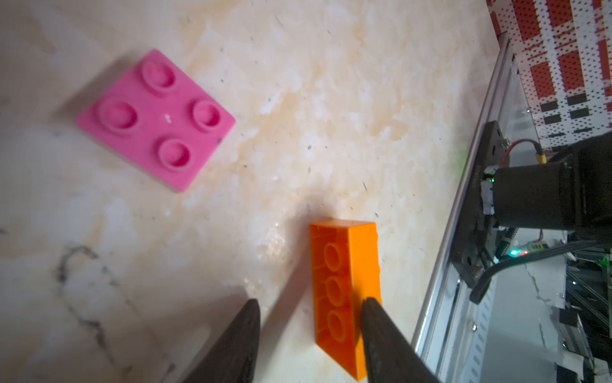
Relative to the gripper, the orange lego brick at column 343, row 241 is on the right.
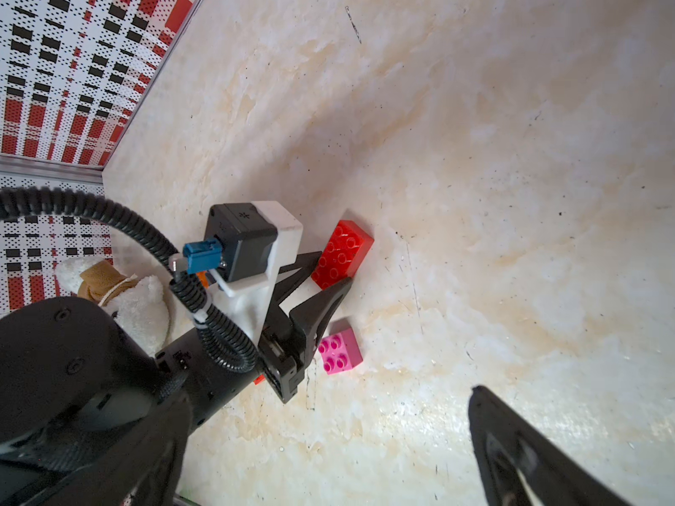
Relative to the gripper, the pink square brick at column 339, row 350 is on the right.
